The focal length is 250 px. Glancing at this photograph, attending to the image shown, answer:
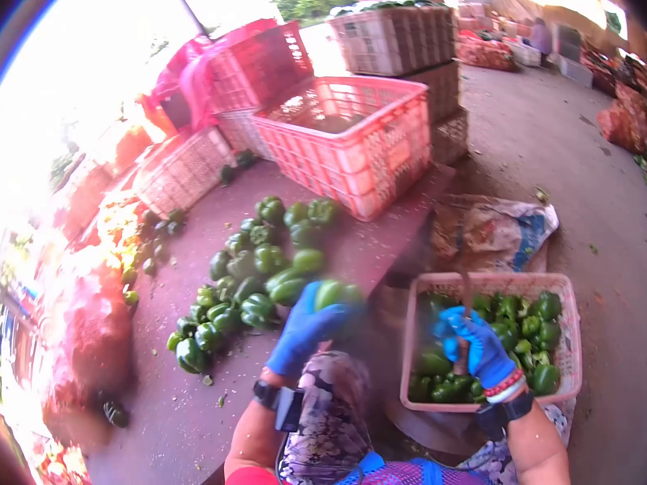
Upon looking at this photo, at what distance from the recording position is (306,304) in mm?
382

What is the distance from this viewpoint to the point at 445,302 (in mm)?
642

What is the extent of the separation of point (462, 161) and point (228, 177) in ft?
4.151

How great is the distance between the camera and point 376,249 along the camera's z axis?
629 mm

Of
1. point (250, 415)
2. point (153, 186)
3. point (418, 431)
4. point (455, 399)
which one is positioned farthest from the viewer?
point (153, 186)

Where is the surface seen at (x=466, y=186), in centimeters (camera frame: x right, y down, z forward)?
(75.5, -31.4, 115.1)

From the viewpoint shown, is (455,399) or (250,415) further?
(455,399)

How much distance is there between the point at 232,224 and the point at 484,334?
86.7 cm

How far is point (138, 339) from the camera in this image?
735 mm

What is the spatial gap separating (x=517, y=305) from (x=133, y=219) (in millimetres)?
1655

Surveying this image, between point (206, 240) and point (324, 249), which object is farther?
point (206, 240)

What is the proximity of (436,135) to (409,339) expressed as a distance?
99.8 cm

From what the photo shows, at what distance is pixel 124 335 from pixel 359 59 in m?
1.410

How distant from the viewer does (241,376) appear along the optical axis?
21.42 inches

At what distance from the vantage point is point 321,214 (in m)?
0.684

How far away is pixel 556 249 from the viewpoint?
2.477 ft

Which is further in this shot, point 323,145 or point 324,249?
point 324,249

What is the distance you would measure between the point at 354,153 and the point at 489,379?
0.513 meters

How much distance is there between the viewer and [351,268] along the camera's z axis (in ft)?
2.023

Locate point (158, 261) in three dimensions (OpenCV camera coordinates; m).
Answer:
(-0.738, 0.070, 0.932)

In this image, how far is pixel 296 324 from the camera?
353 millimetres

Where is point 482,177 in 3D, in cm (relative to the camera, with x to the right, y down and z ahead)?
(86.2, -37.5, 113.3)

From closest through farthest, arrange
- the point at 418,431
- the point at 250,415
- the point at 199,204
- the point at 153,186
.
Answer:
the point at 250,415 < the point at 418,431 < the point at 153,186 < the point at 199,204
